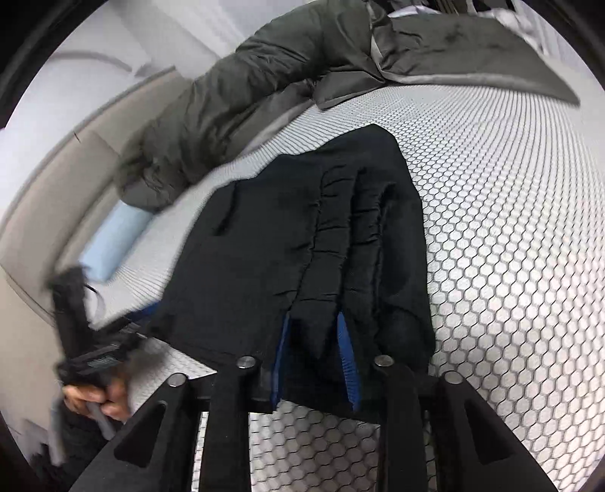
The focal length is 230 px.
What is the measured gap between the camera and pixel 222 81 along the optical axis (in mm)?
533

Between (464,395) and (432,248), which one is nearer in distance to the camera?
(464,395)

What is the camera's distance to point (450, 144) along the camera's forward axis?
220 mm

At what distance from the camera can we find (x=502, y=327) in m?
0.10

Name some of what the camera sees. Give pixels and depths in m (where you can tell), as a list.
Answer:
- pants (283, 246)
- beige headboard (45, 189)
- light blue pillow (113, 242): 0.646 m

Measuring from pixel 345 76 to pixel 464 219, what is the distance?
584 millimetres

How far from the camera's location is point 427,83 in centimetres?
36.1

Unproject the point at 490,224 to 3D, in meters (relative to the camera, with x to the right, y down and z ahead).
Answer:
(0.144, -0.028, 0.144)

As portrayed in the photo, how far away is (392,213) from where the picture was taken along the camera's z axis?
0.598 feet

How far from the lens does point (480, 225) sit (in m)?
0.15

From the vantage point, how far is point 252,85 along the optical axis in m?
0.56

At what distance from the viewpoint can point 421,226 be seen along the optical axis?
16.8 cm

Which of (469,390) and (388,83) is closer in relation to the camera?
(469,390)

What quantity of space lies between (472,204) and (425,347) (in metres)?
0.13

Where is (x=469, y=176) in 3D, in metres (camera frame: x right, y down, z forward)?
(0.156, -0.083, 0.181)

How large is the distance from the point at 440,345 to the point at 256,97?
2.540ft

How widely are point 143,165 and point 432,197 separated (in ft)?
3.35

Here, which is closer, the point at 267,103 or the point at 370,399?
the point at 370,399
